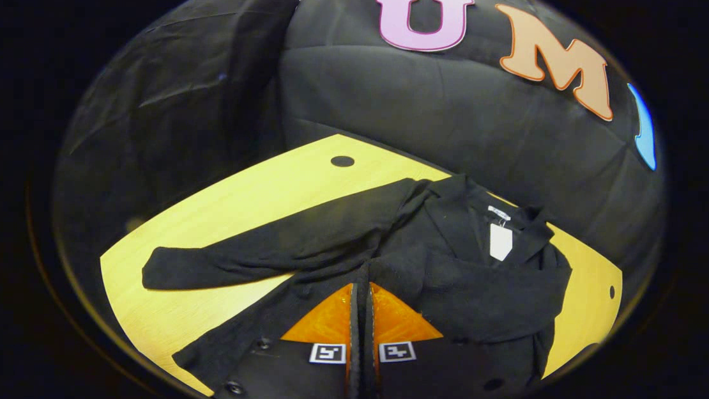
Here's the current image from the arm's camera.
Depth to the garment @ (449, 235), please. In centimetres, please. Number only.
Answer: 27.7
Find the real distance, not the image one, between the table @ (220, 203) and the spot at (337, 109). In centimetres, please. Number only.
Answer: 44.9
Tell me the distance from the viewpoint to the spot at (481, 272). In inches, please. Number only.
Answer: 8.3
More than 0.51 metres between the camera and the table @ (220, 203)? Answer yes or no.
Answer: No
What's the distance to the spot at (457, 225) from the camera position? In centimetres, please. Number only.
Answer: 29.6
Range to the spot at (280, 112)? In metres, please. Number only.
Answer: 0.750
